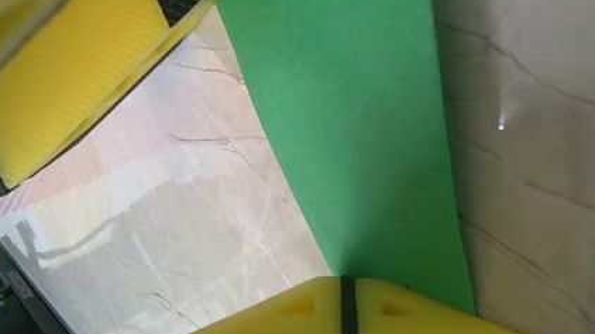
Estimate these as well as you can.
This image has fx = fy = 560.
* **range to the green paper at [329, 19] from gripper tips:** 49 mm
